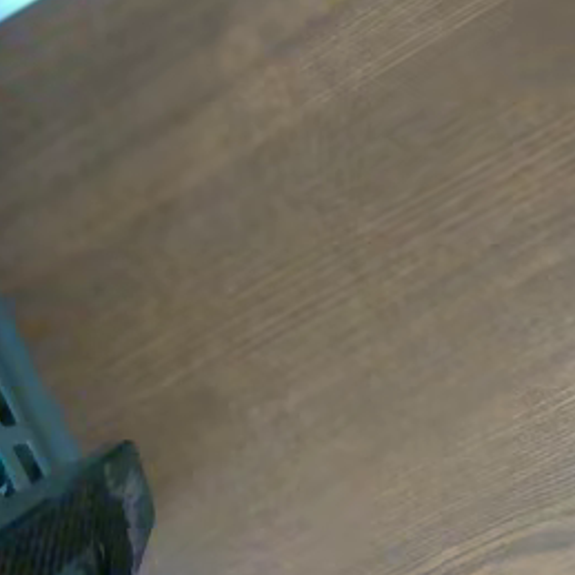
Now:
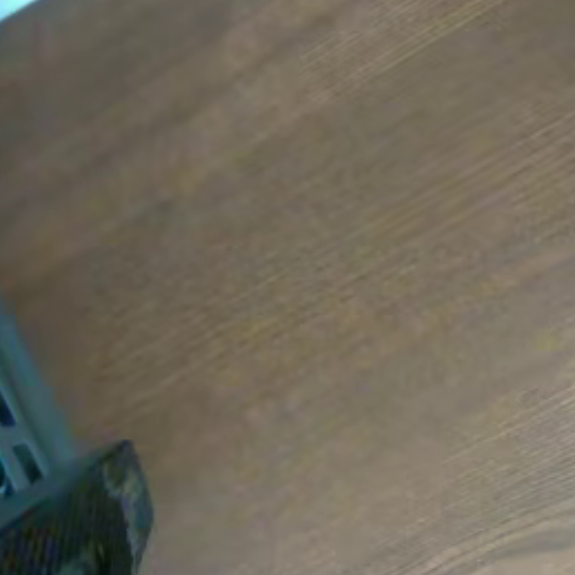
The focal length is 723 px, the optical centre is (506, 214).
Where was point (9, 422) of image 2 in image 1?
[10, 422]
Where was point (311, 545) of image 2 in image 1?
[312, 544]
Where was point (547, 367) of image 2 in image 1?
[547, 367]
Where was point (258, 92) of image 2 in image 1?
[259, 92]
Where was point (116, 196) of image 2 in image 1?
[117, 196]
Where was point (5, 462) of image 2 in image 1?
[6, 462]
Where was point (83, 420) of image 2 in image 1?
[83, 420]
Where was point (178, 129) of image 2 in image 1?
[179, 129]
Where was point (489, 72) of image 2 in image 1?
[489, 72]
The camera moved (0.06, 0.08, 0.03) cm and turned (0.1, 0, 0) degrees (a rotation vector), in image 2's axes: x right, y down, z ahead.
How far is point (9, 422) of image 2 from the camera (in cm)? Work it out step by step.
Match in image 1: (10, 422)
Lens distortion: too large to triangulate
Depth by eye ~ 38.1 cm
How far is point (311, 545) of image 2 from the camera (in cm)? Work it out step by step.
Match in image 1: (312, 544)
Lens distortion: small
Corrected for the turn = (312, 544) rotated by (-0.1, 0, 0) degrees = (312, 546)
Parallax in x = 312 - 311 = 1 px, too small to triangulate
Depth by eye ~ 38.8 cm
